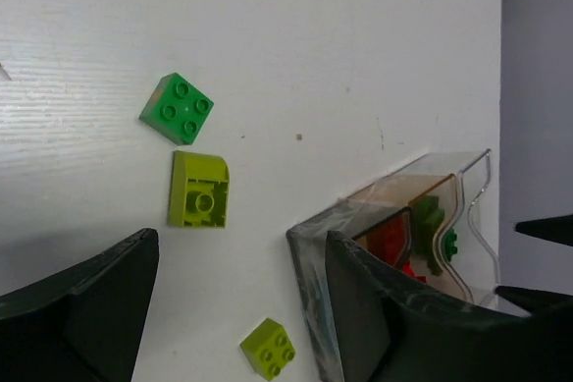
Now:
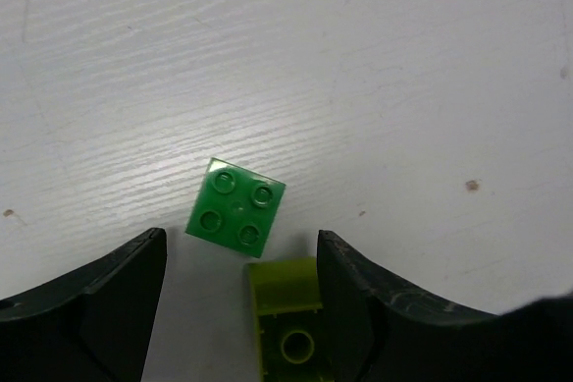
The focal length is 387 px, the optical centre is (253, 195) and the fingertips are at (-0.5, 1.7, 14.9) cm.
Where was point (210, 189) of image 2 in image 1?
[171, 92]
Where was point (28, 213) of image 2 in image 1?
[15, 71]
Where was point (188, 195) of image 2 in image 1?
[142, 95]
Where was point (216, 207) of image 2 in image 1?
[175, 104]
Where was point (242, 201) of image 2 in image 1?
[190, 105]
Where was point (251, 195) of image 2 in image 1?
[196, 103]
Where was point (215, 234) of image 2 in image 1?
[170, 121]
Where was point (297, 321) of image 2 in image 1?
[207, 188]
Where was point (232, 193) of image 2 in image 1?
[185, 98]
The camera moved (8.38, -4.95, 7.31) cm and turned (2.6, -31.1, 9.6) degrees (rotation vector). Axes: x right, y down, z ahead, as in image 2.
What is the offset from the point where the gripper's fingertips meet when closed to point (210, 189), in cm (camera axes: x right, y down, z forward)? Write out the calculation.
Same point in image 1: (171, 92)
Lens distortion: small
Corrected for the turn = (171, 92) rotated by (-2.6, 31.1, -9.6) degrees = (371, 106)
Disparity in x = 371 − 210 = 161 px
Pixels from centre = 371 − 253 = 118 px
Depth = (focal length × move right − pixels from centre × move ahead) / disparity = (387 × 8.38 − 118 × 7.31) / 161 = (3243.06 − 862.58) / 161 = 2380.48 / 161 = 14.8 cm
Right of the camera = (x − centre x) × depth / focal length = (210 − 253) × 14.8 / 387 = -1.6 cm
Down from the camera = (y − centre y) × depth / focal length = (189 − 195) × 14.8 / 387 = -0.2 cm
Offset = (right, down, depth) − fingertips = (-1.6, -0.2, 14.8) − (-0.5, 1.7, 14.9) = (-1.1, -1.9, -0.1) cm
Between the fingers? maybe
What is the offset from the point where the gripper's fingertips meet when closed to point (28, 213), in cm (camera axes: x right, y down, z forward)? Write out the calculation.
Same point in image 1: (15, 71)
Lens distortion: small
Corrected for the turn = (15, 71) rotated by (-2.6, 31.1, -9.6) degrees = (238, 126)
Disparity in x = 238 − 28 = 210 px
Pixels from centre = 238 − 253 = -15 px
Depth = (focal length × move right − pixels from centre × move ahead) / disparity = (387 × 8.38 − (-15) × 7.31) / 210 = (3243.06 − (-109.65)) / 210 = 3352.71 / 210 = 16.0 cm
Right of the camera = (x − centre x) × depth / focal length = (28 − 253) × 16.0 / 387 = -9.3 cm
Down from the camera = (y − centre y) × depth / focal length = (213 − 195) × 16.0 / 387 = 0.7 cm
Offset = (right, down, depth) − fingertips = (-9.3, 0.7, 16.0) − (-0.5, 1.7, 14.9) = (-8.8, -1.0, 1.1) cm
Between the fingers? no
